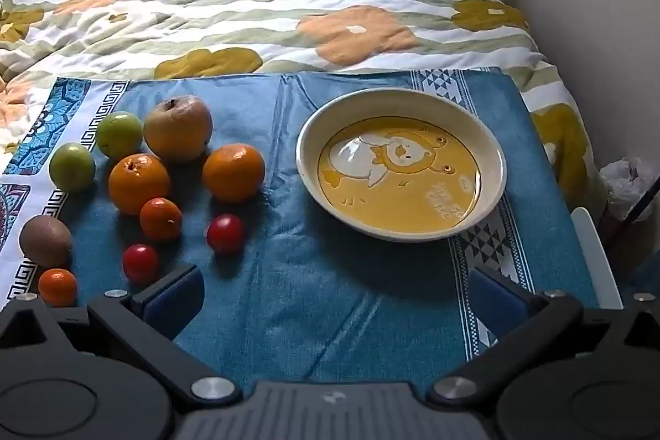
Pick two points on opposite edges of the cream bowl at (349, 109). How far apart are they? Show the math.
True size ≈ 20.2 cm
Opposite edges: (297, 139), (504, 190)
Size in pixels = √((504 − 297)² + (190 − 139)²) = 213 px
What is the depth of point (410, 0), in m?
1.124
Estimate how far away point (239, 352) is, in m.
0.284
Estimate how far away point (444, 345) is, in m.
0.289
